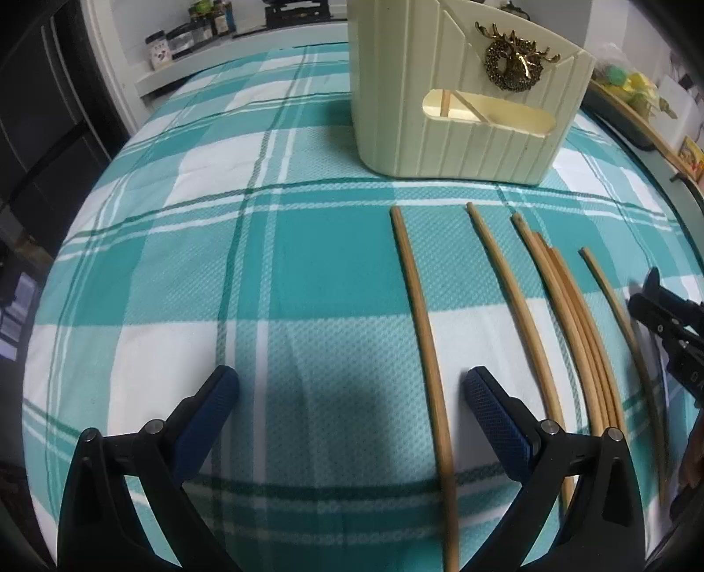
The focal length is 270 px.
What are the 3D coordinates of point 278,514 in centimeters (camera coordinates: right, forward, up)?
(-2.9, 8.1, -9.2)

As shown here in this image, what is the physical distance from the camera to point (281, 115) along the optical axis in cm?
22.1

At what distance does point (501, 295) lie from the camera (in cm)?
12.4

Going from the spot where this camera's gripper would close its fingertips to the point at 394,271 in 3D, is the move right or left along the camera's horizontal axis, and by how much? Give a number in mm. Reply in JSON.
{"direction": "right", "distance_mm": 22}

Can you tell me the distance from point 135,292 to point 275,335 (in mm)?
105

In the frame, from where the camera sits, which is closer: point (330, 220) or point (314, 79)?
point (330, 220)

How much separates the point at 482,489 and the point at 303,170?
0.692 ft

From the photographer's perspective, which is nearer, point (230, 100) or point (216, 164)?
point (216, 164)

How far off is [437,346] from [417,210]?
82 millimetres

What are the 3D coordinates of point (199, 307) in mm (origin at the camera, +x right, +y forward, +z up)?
(-78, 127, -8)

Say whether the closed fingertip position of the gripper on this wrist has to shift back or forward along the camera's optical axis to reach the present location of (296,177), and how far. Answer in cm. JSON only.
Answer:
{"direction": "forward", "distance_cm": 4.0}

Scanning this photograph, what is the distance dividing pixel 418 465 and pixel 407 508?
0.02m

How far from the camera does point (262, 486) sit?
87 mm

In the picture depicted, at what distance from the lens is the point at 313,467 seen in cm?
9.2

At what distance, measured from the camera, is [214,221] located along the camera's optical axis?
15.5cm

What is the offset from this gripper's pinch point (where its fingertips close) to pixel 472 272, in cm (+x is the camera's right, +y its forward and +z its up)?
(6.4, 0.1, 4.5)

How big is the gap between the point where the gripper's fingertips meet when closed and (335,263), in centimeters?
5.0

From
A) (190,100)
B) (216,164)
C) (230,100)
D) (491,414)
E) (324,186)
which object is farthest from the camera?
(190,100)

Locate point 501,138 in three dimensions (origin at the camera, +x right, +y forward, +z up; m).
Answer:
(0.096, 0.133, 0.097)

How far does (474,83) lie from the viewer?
0.10 meters

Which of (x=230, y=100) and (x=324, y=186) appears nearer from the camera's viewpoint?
(x=324, y=186)

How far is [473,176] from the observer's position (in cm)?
16.2

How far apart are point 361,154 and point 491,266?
0.369 ft

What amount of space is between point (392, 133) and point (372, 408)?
144mm

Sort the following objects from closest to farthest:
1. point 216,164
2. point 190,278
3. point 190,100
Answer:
point 190,278 < point 216,164 < point 190,100

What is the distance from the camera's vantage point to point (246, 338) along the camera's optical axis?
11.9cm

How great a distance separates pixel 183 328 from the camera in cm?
12.1
